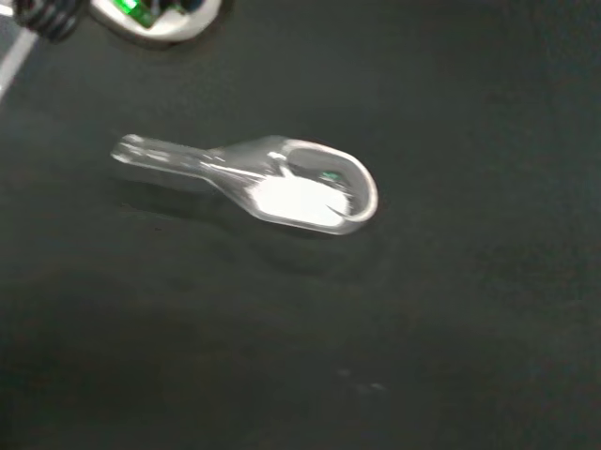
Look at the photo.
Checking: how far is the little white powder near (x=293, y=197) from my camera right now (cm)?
About 23.9 cm.
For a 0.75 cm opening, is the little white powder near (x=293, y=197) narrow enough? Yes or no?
No.
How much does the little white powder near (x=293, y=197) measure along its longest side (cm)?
About 4.3 cm.
